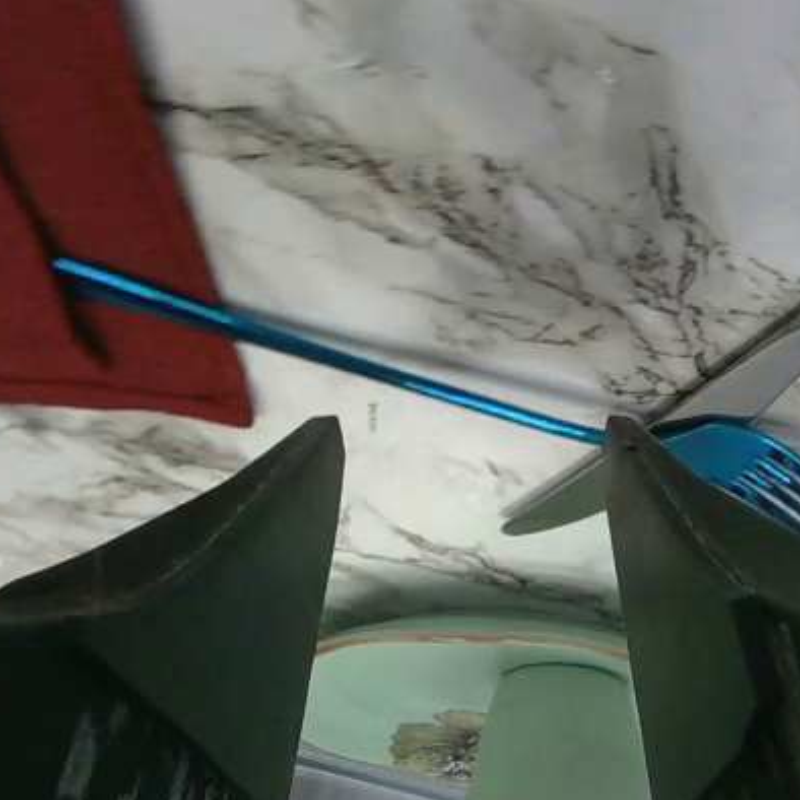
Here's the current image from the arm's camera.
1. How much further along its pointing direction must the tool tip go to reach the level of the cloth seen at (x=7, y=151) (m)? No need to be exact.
0.04 meters or so.
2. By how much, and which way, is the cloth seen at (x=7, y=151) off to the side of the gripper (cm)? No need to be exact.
Maybe 8 centimeters left.
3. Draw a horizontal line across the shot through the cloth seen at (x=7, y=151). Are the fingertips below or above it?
The fingertips appear below the cloth seen at (x=7, y=151) in the shot.
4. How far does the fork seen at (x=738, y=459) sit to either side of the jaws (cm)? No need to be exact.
6 centimeters right, approximately.
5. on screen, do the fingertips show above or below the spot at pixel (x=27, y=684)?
In the image, the fingertips are above the spot at pixel (x=27, y=684).
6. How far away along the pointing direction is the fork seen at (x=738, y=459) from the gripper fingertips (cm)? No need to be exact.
2 centimeters in the pointing direction.
